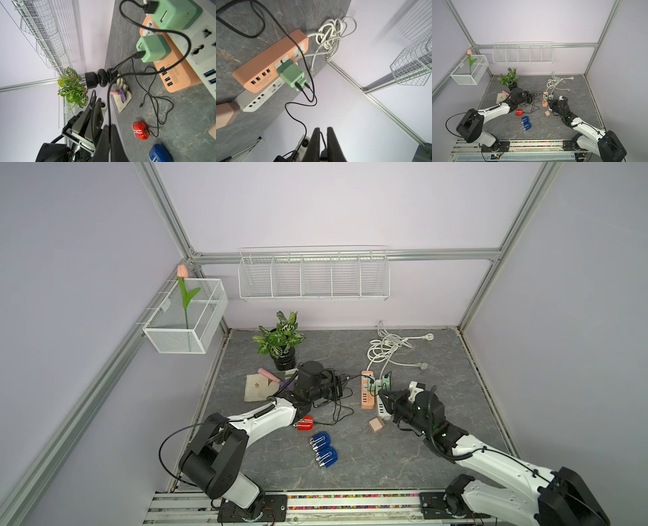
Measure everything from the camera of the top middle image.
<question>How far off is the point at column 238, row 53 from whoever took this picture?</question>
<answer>The point at column 238, row 53 sits about 137 mm away.</answer>
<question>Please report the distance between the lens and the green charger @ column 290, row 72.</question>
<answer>Roughly 192 mm from the viewpoint.</answer>
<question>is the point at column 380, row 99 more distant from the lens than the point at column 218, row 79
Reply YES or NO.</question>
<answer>YES</answer>
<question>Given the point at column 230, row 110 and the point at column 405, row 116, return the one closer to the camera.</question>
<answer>The point at column 230, row 110 is closest.</answer>
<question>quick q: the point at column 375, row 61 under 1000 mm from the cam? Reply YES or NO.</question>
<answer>YES</answer>
